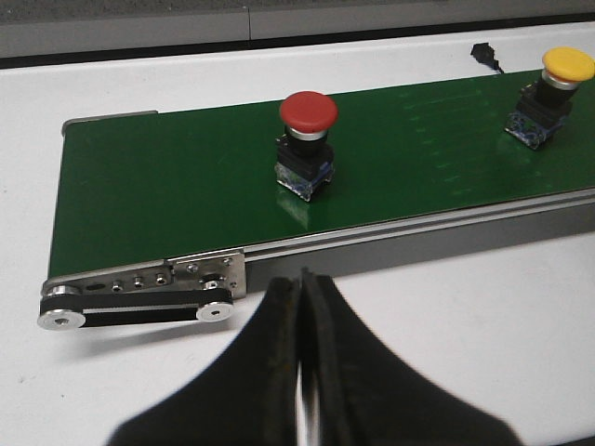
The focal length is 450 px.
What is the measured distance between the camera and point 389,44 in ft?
1.958

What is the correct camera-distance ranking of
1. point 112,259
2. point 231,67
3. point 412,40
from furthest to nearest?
point 412,40
point 231,67
point 112,259

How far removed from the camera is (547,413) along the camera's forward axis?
0.325 metres

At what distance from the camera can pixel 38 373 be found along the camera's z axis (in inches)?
12.96

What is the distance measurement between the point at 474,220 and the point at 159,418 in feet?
1.112

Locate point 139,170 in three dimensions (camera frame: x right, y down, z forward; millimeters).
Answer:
(-125, -25, 360)

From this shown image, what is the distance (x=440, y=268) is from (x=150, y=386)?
24.9 cm

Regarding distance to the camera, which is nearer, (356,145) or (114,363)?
(114,363)

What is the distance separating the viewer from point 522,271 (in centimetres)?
39.5

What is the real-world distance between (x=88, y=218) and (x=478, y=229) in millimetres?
328

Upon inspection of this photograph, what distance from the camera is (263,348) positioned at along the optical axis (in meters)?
0.082

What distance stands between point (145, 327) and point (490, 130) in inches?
13.01

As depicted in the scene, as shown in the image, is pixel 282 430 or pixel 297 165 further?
pixel 297 165

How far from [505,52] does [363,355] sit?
618 mm

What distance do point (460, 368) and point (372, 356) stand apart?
301mm

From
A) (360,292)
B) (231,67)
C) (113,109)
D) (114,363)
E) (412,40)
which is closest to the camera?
(114,363)

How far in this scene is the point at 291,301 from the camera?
106mm

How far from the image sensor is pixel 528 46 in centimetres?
60.6

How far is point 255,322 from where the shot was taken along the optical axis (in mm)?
93

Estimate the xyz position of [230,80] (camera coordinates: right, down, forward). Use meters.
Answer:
(-0.081, -0.144, 0.540)

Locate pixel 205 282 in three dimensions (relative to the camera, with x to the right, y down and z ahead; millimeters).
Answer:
(-67, 58, 330)

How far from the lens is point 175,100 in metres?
0.514

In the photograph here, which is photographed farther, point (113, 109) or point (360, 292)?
point (113, 109)
